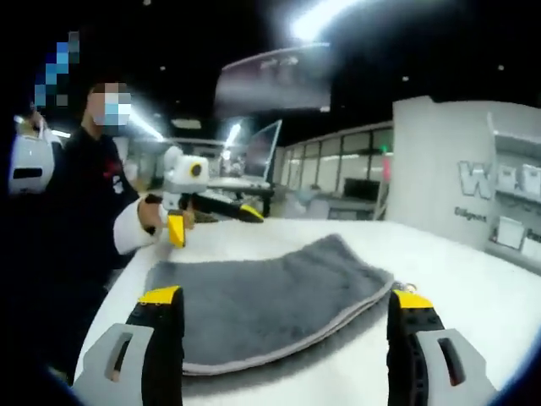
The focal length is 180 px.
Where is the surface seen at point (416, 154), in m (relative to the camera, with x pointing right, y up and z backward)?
(2.039, 0.868, -2.077)

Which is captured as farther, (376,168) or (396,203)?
(376,168)

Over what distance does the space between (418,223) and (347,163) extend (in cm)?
237.1

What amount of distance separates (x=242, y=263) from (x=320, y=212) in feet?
7.057

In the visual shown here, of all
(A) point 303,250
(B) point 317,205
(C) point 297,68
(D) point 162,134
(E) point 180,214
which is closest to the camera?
(E) point 180,214

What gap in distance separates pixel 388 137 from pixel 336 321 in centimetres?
392.1

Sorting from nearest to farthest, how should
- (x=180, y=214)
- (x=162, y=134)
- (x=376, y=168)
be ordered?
1. (x=180, y=214)
2. (x=376, y=168)
3. (x=162, y=134)

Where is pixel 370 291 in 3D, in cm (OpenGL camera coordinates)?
(11.1, -10.2, -19.1)

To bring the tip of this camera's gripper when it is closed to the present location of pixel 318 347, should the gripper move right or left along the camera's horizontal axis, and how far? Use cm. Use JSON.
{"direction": "right", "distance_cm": 2.4}

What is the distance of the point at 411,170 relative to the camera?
2.183 metres

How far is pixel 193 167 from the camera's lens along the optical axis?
0.258 metres

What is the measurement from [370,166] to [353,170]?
46.8 centimetres

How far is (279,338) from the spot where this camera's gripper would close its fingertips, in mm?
54

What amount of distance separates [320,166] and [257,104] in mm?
4349

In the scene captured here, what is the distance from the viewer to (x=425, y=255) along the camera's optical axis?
41.0 centimetres

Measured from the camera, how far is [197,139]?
4.363 meters

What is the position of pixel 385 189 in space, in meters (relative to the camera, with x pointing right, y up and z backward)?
(1.623, 0.334, -2.479)

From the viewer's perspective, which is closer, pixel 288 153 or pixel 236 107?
pixel 236 107

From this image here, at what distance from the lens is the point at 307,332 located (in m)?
0.130

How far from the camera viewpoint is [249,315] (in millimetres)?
151

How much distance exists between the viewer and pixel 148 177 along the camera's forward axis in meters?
3.878

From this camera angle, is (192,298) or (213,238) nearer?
(192,298)

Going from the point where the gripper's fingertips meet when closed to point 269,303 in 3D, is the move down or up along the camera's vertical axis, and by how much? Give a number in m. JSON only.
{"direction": "down", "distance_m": 0.042}

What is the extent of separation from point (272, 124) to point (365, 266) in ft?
1.975

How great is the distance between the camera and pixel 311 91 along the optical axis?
54.9 centimetres

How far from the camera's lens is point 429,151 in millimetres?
1878

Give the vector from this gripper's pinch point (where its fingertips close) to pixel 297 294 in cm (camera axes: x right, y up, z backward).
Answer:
(0.6, -4.0, -6.1)
